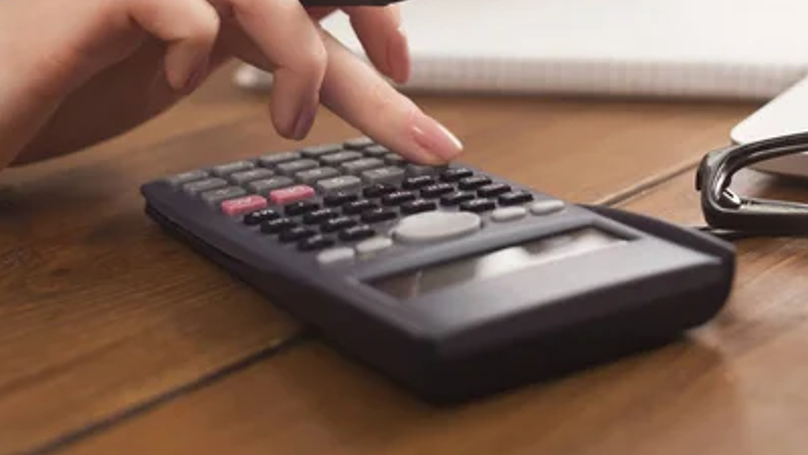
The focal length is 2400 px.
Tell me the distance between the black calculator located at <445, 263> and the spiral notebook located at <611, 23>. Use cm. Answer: 27.6 cm
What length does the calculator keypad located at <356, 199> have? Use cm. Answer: 9.8 cm
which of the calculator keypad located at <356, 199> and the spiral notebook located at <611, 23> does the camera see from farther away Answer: the spiral notebook
